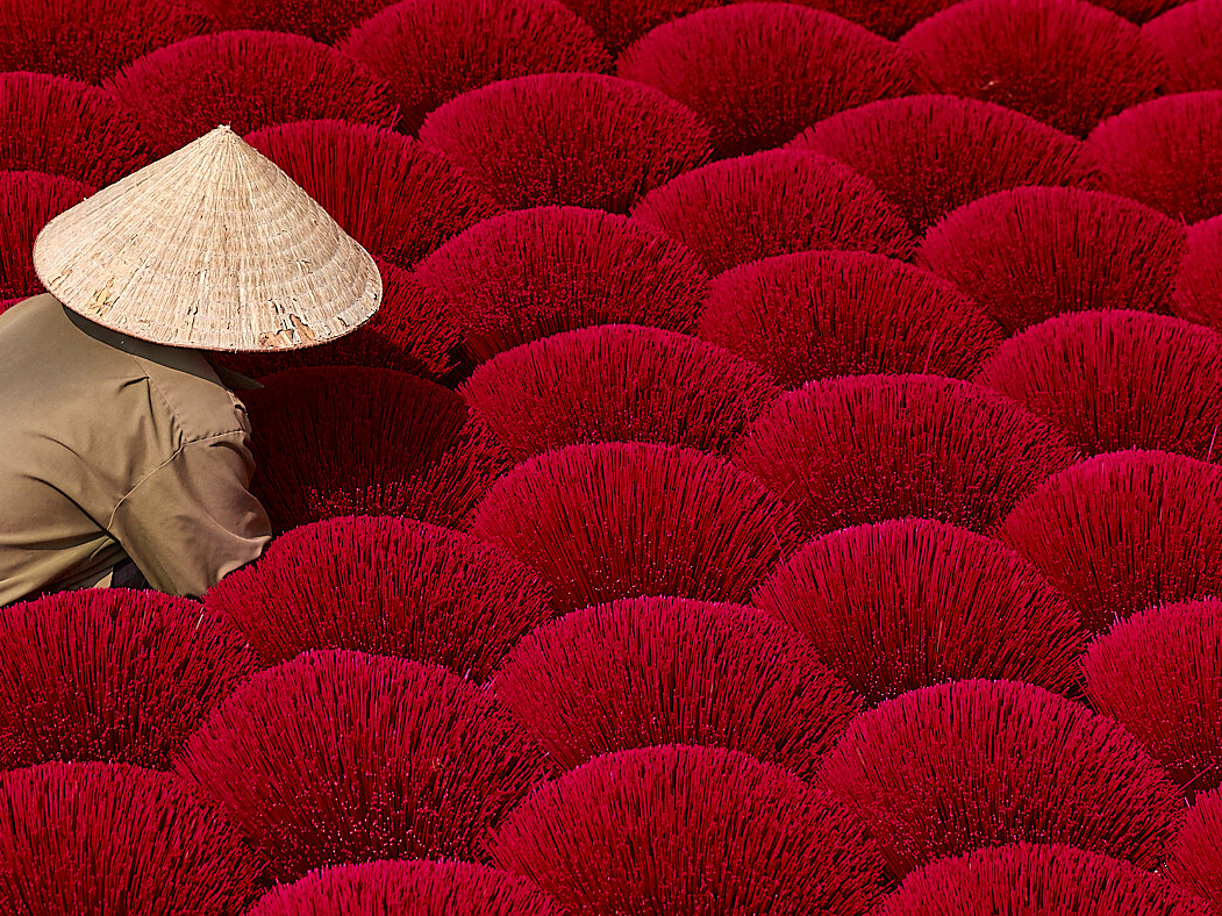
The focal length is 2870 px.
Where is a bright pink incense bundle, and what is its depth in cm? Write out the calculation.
Position in the image: (693, 851)
Endpoints: (495, 830), (877, 868)
Apparent size = sqrt((877 - 495)^2 + (868 - 830)^2) = 384 px
True size: about 40.9 cm
Distance = focal length * true size / apparent size = 2870 * 40.9 / 384 = 305.7 cm
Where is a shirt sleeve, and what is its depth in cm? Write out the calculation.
Position in the image: (192, 519)
Endpoints: (144, 579), (249, 453)
Apparent size = sqrt((249 - 144)^2 + (579 - 453)^2) = 164 px
True size: about 19.2 cm
Distance = focal length * true size / apparent size = 2870 * 19.2 / 164 = 336.0 cm
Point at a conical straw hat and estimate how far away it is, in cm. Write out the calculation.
Position in the image: (212, 257)
Endpoints: (40, 236), (383, 278)
Apparent size = sqrt((383 - 40)^2 + (278 - 236)^2) = 346 px
True size: about 40.8 cm
Distance = focal length * true size / apparent size = 2870 * 40.8 / 346 = 338.4 cm
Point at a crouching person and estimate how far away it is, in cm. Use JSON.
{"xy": [76, 420], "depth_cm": 336.9}
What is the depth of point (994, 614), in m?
3.36
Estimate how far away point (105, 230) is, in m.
3.41
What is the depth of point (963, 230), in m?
4.00
